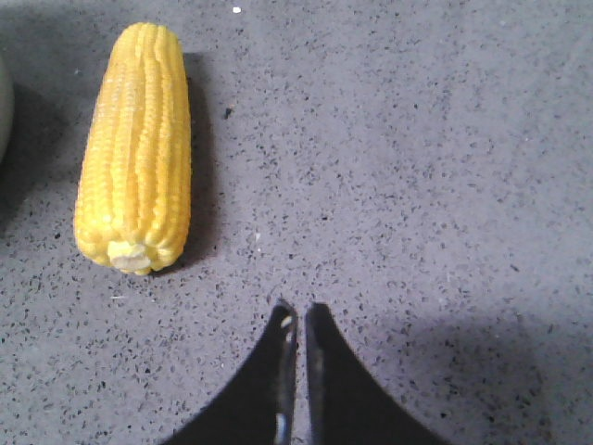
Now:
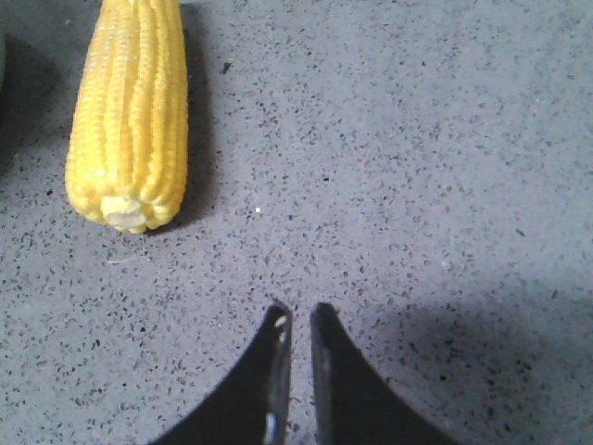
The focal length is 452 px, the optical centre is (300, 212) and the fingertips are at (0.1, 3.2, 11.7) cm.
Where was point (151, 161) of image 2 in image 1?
[156, 206]
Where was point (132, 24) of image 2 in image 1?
[139, 77]
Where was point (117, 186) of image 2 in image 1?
[123, 232]
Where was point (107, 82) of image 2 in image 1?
[115, 132]
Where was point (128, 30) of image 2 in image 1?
[134, 82]
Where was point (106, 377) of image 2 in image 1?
[111, 419]
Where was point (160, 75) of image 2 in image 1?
[165, 124]
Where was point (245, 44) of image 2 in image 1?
[245, 91]
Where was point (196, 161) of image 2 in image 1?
[199, 203]
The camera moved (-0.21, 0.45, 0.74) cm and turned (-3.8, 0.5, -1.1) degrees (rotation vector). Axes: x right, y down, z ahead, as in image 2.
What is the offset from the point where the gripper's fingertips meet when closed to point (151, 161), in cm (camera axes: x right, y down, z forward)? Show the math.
In image 1: (156, 206)
Lens distortion: small
With the camera's turn undone = (156, 206) rotated by (3.8, -0.5, 1.1) degrees = (152, 173)
Disparity in y = 173 - 161 = 12 px
Pixels from centre = 173 - 212 = -39 px
Depth = (focal length × move down - pixels from centre × move ahead) / disparity = (452 × 0.45 - (-39) × 0.74) / 12 = (203.4 - (-28.86)) / 12 = 232.26 / 12 = 19.4 cm
Right of the camera = (x - centre x) × depth / focal length = (151 - 300) × 19.4 / 452 = -6.4 cm
Down from the camera = (y - centre y) × depth / focal length = (161 - 212) × 19.4 / 452 = -2.2 cm
Offset = (right, down, depth) - fingertips = (-6.4, -2.2, 19.4) - (0.1, 3.2, 11.7) = (-6.5, -5.4, 7.7) cm
Between the fingers? no
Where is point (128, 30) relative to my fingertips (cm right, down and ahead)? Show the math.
In image 1: (134, 82)
Lens distortion: small
With the camera's turn undone = (134, 82) rotated by (3.8, -0.5, 1.1) degrees = (129, 45)
Disparity in y = 45 - 30 = 15 px
Pixels from centre = 45 - 212 = -167 px
Depth = (focal length × move down - pixels from centre × move ahead) / disparity = (452 × 0.45 - (-167) × 0.74) / 15 = (203.4 - (-123.58)) / 15 = 326.98 / 15 = 21.8 cm
Right of the camera = (x - centre x) × depth / focal length = (128 - 300) × 21.8 / 452 = -8.3 cm
Down from the camera = (y - centre y) × depth / focal length = (30 - 212) × 21.8 / 452 = -8.8 cm
Offset = (right, down, depth) - fingertips = (-8.3, -8.8, 21.8) - (0.1, 3.2, 11.7) = (-8.4, -12.0, 10.1) cm
Between the fingers? no
